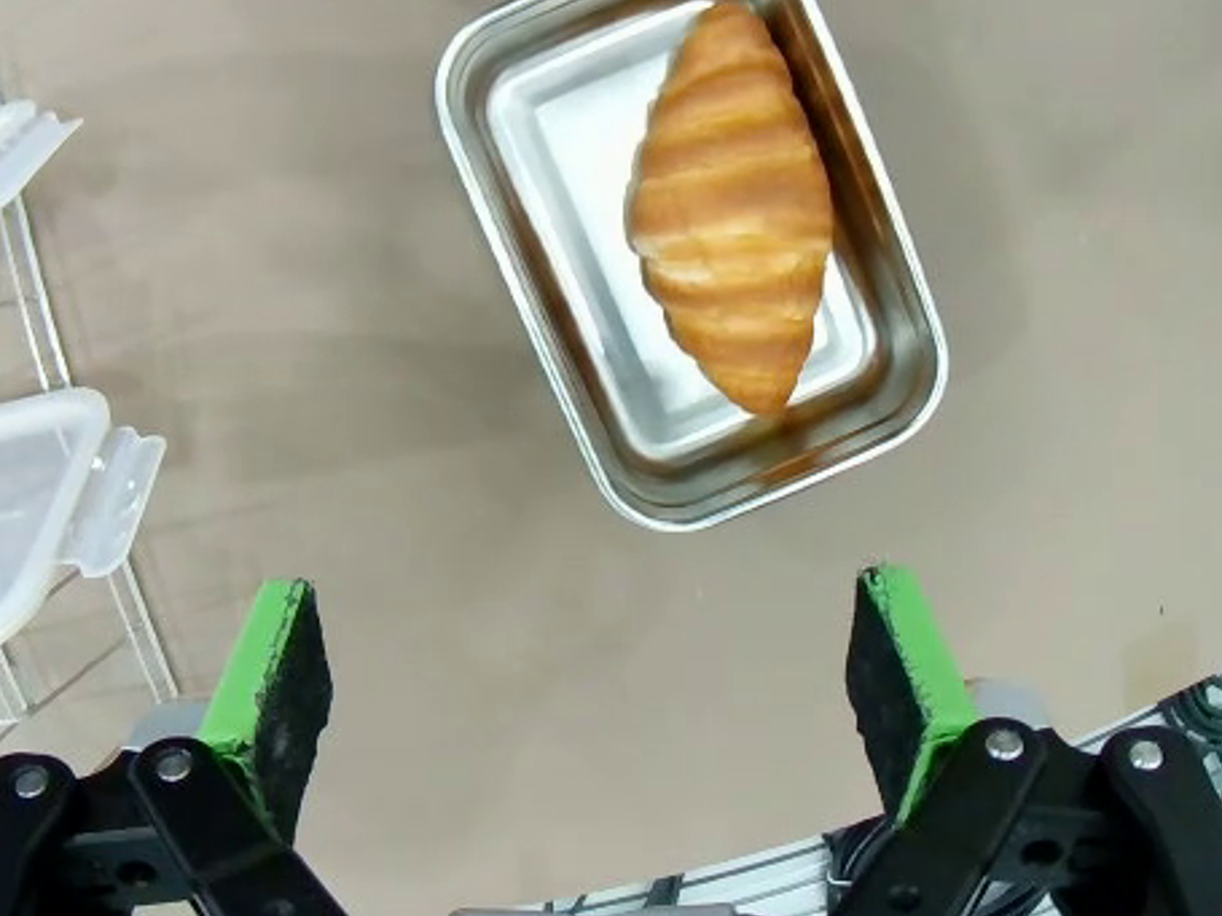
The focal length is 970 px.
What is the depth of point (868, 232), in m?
0.331
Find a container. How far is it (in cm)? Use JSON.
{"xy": [546, 87], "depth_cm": 35.5}
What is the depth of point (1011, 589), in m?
0.379
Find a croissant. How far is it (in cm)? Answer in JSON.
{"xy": [731, 221], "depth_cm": 31.8}
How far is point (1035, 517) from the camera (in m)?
0.375
